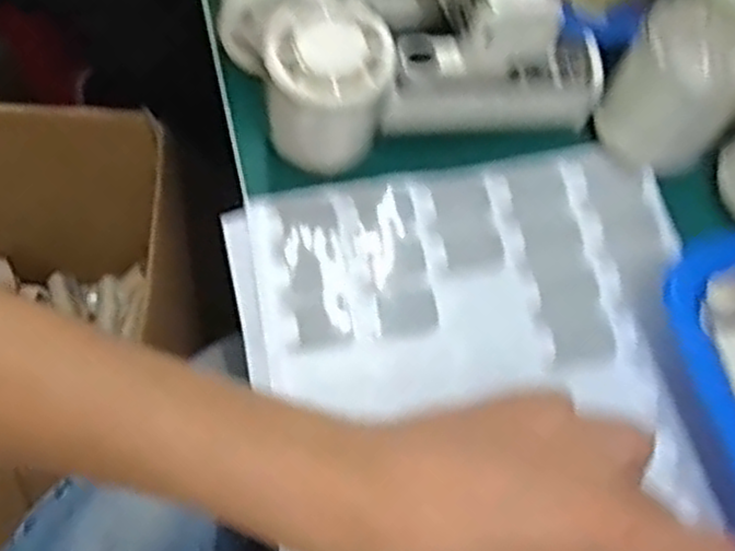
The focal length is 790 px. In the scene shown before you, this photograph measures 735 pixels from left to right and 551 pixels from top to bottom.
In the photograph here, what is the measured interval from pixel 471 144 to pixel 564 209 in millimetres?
55

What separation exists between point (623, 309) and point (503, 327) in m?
0.055

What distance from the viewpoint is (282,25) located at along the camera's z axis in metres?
0.362

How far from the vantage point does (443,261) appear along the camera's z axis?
37.4 cm

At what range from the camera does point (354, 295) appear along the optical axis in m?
0.365

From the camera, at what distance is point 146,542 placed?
49.0cm

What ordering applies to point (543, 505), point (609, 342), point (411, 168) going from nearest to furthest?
point (543, 505) → point (609, 342) → point (411, 168)

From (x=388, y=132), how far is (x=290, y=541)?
21.7 centimetres

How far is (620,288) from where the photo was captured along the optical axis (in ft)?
1.216

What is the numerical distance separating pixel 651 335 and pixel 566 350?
1.48 inches

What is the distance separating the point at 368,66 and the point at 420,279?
97mm

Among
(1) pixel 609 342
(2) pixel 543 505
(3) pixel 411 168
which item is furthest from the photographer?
(3) pixel 411 168

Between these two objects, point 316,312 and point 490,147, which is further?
point 490,147

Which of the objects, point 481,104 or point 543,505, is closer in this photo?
point 543,505

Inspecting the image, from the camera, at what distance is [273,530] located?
242mm

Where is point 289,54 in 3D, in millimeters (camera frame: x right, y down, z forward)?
(-35, -96, 353)

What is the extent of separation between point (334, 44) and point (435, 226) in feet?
0.313

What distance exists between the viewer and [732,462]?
0.325 m

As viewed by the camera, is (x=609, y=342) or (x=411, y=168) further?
(x=411, y=168)

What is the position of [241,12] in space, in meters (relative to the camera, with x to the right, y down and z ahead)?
(-0.061, -0.123, 0.382)

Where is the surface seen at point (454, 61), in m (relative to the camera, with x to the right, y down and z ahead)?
(0.038, -0.096, 0.371)

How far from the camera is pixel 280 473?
0.808 feet

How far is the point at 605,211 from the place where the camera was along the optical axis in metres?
0.388
